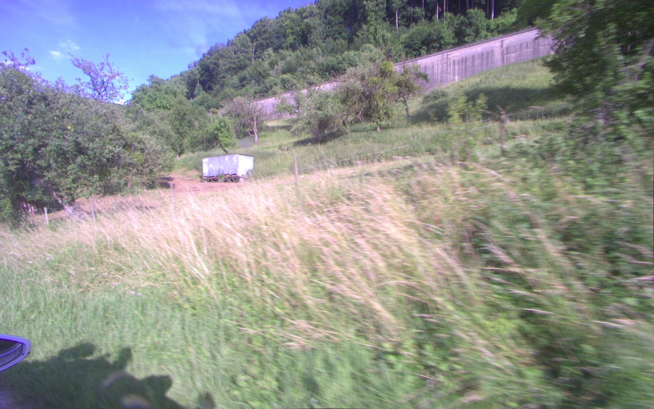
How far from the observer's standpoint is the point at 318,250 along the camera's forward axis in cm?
445

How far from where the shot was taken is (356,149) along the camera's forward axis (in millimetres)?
28093

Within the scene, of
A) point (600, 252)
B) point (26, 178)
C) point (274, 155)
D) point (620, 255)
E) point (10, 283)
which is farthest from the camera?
point (274, 155)

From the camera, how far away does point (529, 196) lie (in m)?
3.75

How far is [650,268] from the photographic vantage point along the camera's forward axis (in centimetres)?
286

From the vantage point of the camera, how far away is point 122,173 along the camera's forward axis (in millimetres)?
14526

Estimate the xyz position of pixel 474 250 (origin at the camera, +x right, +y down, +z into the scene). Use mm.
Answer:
(1676, 436, 3814)

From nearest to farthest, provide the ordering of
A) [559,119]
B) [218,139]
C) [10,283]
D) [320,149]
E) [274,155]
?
[559,119] < [10,283] < [320,149] < [274,155] < [218,139]

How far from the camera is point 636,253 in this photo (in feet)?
9.04

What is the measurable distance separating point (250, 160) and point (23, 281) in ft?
91.6

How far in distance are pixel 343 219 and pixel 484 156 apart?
2.62 metres

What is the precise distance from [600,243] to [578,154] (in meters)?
2.22

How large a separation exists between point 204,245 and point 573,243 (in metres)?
5.26

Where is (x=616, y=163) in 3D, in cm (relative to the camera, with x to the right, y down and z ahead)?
(379, -59, 438)

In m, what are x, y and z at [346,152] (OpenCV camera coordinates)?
(1.65, -4.91, 29.28)

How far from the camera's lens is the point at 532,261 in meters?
3.03

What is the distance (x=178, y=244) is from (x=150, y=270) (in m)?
0.57

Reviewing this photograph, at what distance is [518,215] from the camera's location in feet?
11.6

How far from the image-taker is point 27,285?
18.5ft

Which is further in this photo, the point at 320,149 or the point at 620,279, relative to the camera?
the point at 320,149

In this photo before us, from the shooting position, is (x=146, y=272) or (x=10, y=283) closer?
(x=146, y=272)

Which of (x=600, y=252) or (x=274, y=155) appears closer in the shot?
(x=600, y=252)

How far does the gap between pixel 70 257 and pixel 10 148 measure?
8055mm
